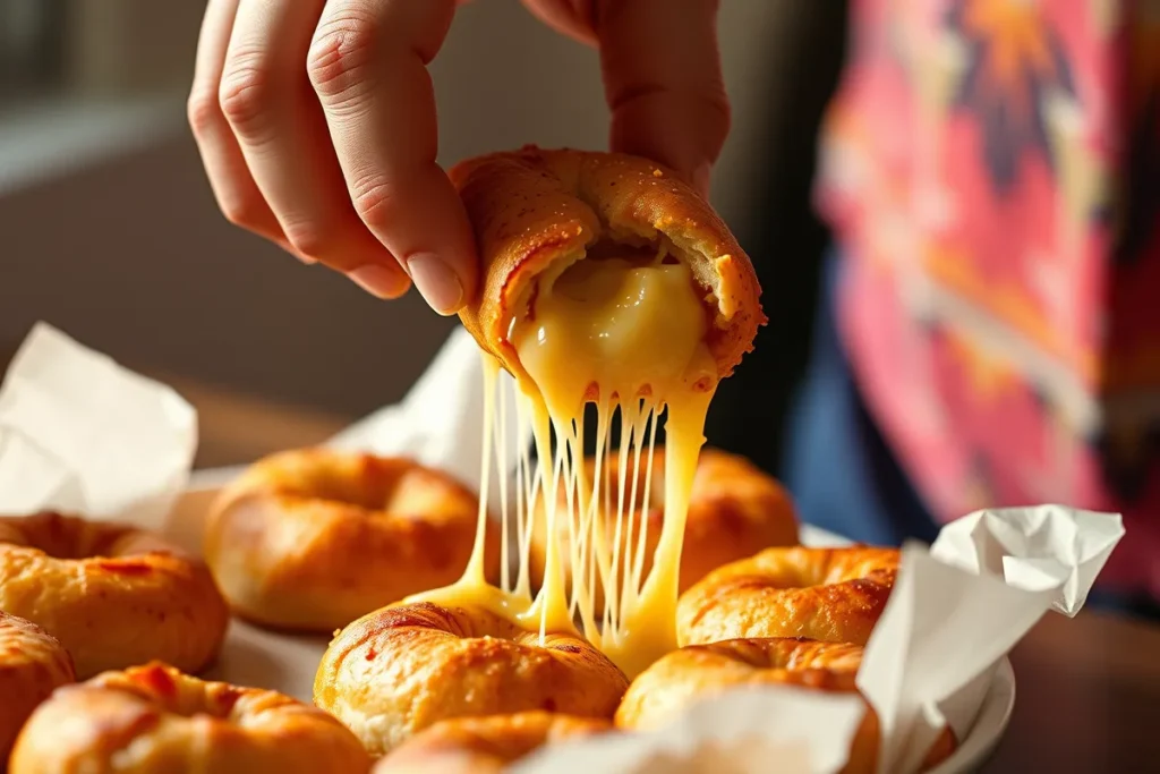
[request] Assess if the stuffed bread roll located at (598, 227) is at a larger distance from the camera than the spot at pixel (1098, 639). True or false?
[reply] False
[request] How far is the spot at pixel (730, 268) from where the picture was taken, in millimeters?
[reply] 395 mm
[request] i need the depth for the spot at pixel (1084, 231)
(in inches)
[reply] 21.6 in
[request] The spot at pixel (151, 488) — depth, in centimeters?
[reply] 52.3 cm
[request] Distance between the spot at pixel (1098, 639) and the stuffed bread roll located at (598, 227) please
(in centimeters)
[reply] 18.2 cm
